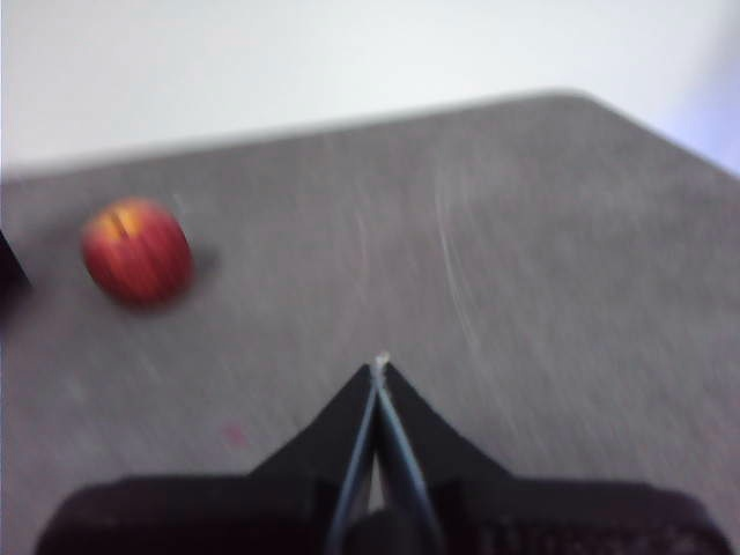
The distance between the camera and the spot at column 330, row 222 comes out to 50.9 cm.
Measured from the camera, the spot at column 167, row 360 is 36.4 cm away.
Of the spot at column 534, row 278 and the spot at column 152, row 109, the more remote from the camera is the spot at column 152, row 109.
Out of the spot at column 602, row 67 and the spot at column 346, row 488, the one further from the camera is the spot at column 602, row 67.
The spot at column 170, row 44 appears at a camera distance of 65.3 cm.
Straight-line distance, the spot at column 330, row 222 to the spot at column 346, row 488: 43.8 cm.
